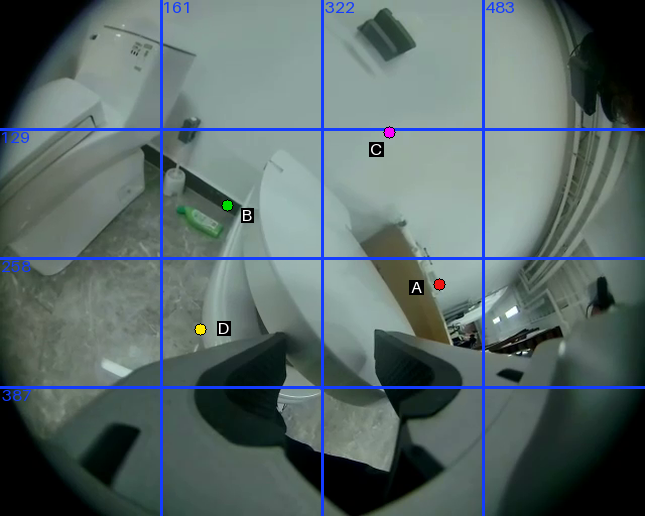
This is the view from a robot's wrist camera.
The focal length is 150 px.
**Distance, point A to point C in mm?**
1278

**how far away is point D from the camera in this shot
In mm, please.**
428

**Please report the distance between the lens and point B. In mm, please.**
716

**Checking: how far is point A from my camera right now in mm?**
1192

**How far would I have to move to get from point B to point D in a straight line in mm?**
625

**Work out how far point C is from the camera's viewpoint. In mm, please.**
508

